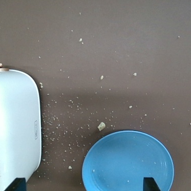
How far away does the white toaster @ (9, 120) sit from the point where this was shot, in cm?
Around 28.9 cm.
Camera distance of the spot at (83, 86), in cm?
Estimated at 41.9 cm.
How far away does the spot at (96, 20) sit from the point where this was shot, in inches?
I'd say 15.7 in.
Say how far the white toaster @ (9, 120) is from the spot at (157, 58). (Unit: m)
I get 0.297 m.
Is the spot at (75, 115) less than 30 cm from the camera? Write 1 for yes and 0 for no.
0
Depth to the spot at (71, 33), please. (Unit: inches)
Estimated at 15.9 in.
